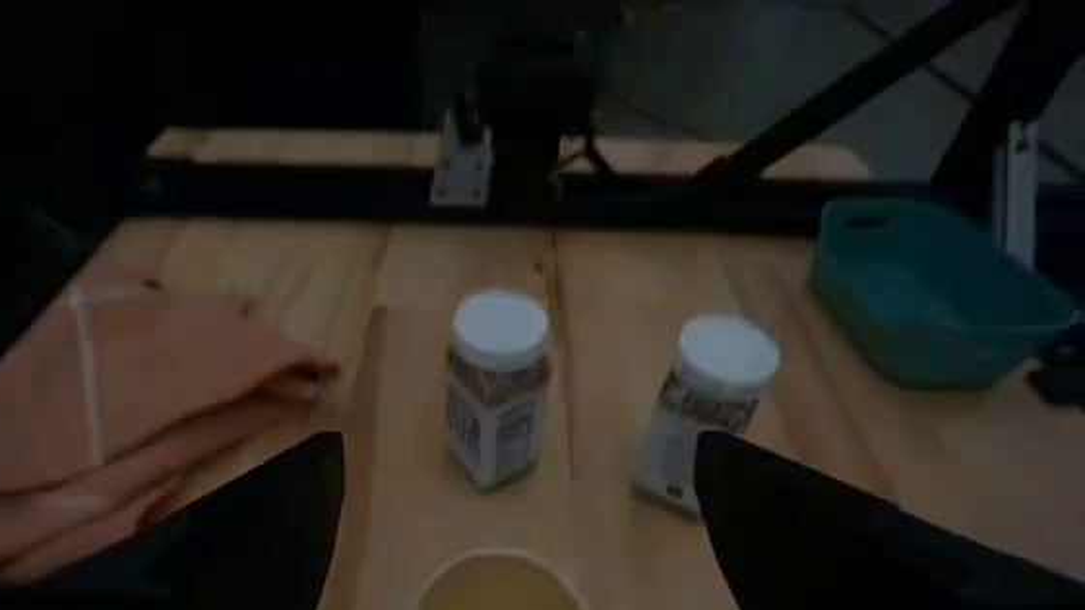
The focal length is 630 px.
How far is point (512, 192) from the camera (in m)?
0.55
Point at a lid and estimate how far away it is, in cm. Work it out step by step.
Location: (500, 316)
Endpoints: (454, 331), (547, 331)
Apparent size = 547 - 454 = 93 px
Real size ≈ 4.4 cm
Distance = focal length · real size / apparent size = 630 · 4.4 / 93 = 29.8 cm
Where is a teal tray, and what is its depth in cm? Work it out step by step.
Location: (971, 310)
Endpoints: (822, 219), (1014, 364)
Apparent size = √((1014 - 822)² + (364 - 219)²) = 241 px
Real size ≈ 16.2 cm
Distance = focal length · real size / apparent size = 630 · 16.2 / 241 = 42.3 cm
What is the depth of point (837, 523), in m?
0.07
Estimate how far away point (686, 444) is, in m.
0.31
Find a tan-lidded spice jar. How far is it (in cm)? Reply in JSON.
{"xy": [496, 355], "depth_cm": 28.9}
